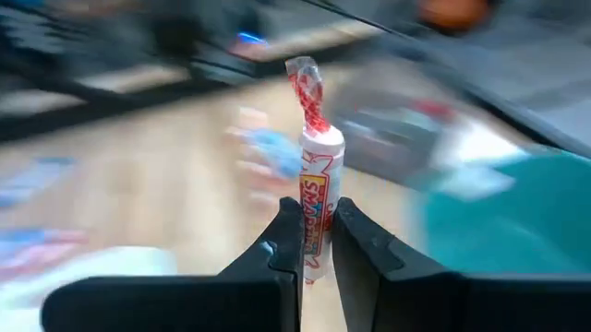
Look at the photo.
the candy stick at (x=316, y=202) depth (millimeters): 94
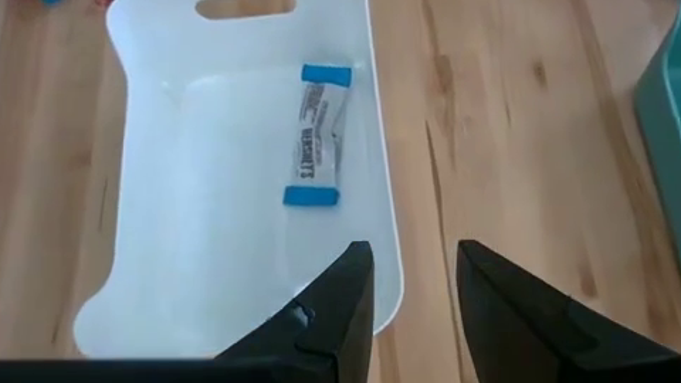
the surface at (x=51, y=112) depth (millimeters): 326
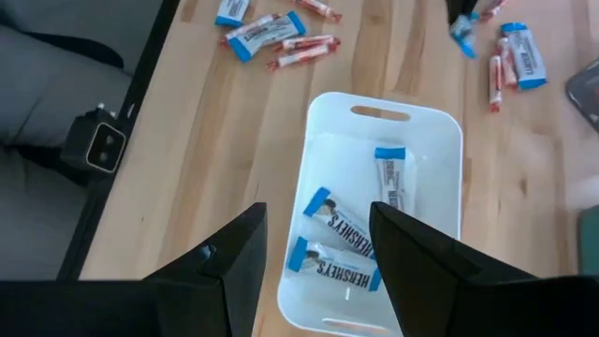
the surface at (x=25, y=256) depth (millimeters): 473
